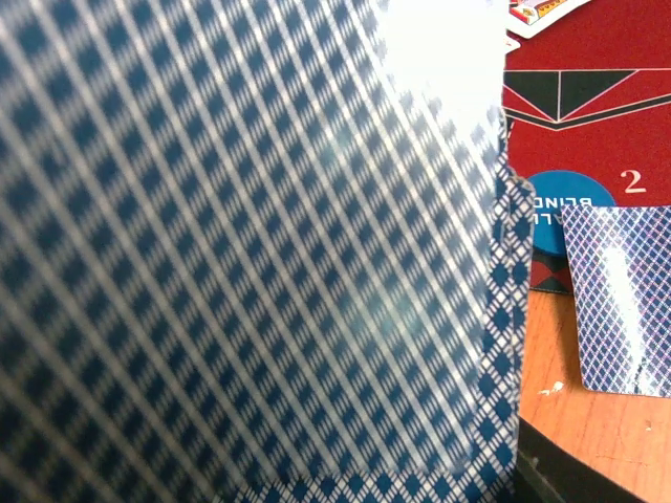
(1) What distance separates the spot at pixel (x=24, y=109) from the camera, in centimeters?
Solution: I'd estimate 4.0 cm.
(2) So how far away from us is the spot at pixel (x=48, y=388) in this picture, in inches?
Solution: 1.7 in from the camera.
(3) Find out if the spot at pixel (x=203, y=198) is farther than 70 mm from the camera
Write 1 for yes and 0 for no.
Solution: 0
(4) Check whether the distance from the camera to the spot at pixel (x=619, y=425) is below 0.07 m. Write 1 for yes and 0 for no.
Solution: 0
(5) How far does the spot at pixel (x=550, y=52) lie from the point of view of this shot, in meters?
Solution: Estimated at 0.253 m.
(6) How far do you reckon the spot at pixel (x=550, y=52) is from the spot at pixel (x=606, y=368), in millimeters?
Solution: I get 195 mm.
